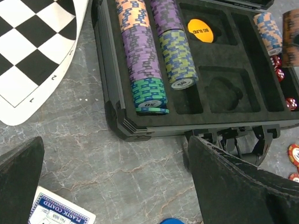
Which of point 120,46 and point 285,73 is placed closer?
point 120,46

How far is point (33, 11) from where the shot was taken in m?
0.308

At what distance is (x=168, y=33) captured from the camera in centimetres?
31.8

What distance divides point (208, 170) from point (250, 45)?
0.376m

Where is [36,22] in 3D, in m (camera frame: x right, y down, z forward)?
(-0.144, -0.115, 0.304)

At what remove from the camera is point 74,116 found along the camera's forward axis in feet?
0.947

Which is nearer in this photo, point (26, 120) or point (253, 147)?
point (26, 120)

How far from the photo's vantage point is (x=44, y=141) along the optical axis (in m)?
0.261

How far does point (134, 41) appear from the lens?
287mm

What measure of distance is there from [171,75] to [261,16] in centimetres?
24.3

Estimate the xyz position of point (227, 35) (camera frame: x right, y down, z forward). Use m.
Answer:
(0.121, -0.122, 0.414)

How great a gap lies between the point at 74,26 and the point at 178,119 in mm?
186

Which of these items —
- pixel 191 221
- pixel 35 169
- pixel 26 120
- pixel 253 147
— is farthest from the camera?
pixel 253 147

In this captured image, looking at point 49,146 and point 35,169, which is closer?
point 35,169

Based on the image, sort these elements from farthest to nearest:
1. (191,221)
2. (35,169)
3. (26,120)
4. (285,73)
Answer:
(285,73)
(191,221)
(26,120)
(35,169)

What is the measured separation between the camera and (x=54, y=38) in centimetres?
30.9

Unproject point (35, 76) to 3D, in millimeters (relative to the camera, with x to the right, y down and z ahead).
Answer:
(-134, -41, 279)

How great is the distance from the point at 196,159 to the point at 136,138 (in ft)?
0.513

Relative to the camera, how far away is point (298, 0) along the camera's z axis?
0.693m

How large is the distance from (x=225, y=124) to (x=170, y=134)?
2.82 inches

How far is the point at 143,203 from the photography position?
293mm

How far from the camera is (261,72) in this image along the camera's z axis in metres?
0.427

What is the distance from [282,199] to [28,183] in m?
0.104
